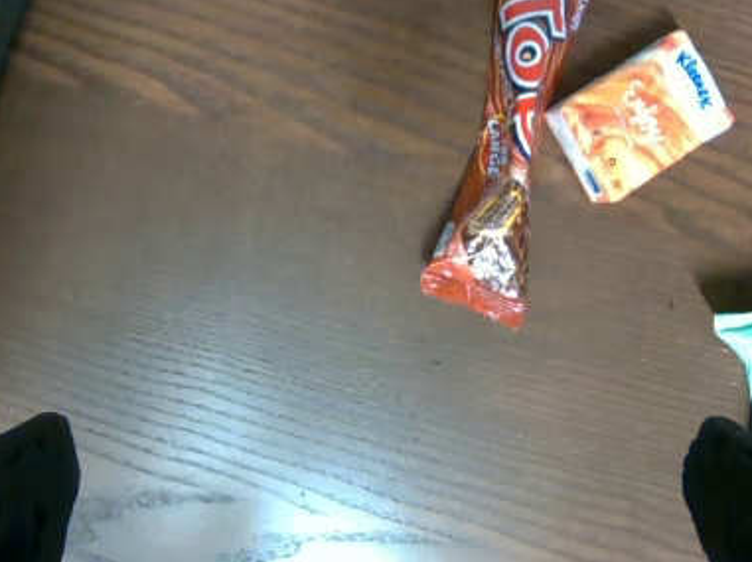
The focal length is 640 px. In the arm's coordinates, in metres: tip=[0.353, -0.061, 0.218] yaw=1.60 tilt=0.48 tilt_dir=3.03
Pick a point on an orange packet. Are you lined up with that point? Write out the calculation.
Orange packet: at (476, 271)
Going straight down, the gripper lands at: (344, 300)
Gap right in the image ≈ 0.061 m
Gap up in the image ≈ 0.016 m
Image right, in the arm's axes = (cos(yaw), sin(yaw)) = (cos(1.60), sin(1.60)) = (-0.029, 1.000)
Image up, in the arm's axes = (-sin(yaw), cos(yaw)) = (-1.000, -0.029)
Move = gap right * image right + gap up * image up = 0.061 * (-0.029, 1.000) + 0.016 * (-1.000, -0.029) = (-0.018, 0.061) m
Target = tip + move = (0.353, -0.061) + (-0.018, 0.061) = (0.335, 0.000) m
Distance to move = sqrt((-0.018)^2 + 0.061^2) = 0.064 m
Lined up (within 0.02 m)? 0.064 >= 0.02, so no
